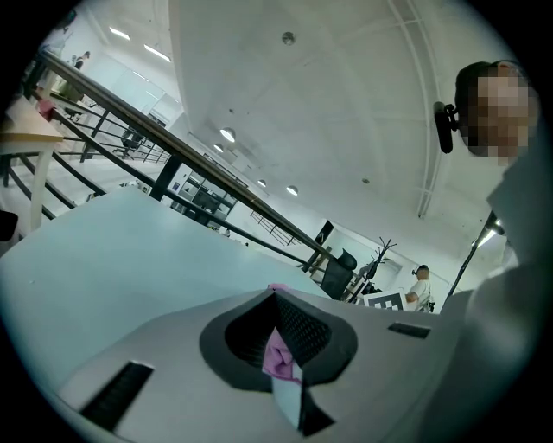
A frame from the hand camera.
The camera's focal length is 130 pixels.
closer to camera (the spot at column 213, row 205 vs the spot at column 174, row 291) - The spot at column 174, row 291
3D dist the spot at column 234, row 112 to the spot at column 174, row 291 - 4.89 m
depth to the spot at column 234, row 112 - 3.33 m
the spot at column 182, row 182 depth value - 5.84 m
